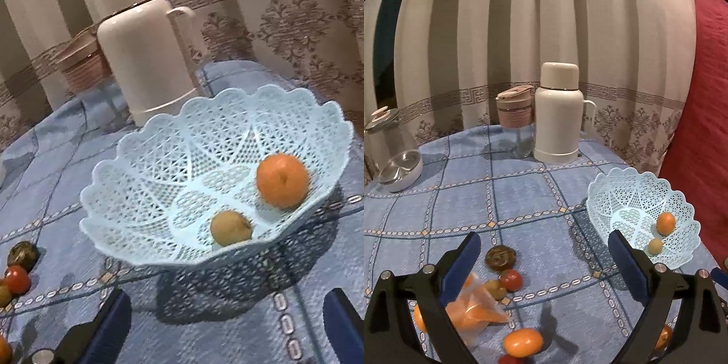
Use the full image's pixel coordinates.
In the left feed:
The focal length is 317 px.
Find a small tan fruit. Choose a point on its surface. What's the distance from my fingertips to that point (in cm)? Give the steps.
Where the fingertips would meet: pixel (226, 299), depth: about 12.9 cm
Small tan fruit: pixel (231, 228), depth: about 21.4 cm
Ahead = object depth - fingertip depth = 21.4 - 12.9 = 8.5 cm
Right of the fingertips: about 0.4 cm
Down from the fingertips: about -2.5 cm
Total distance = sqrt(ahead^2 + right^2 + down^2) = sqrt(8.5^2 + 0.4^2 + (-2.5)^2) = 8.9 cm
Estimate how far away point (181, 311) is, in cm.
20.0
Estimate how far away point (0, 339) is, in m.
0.199
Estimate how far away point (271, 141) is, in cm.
29.5
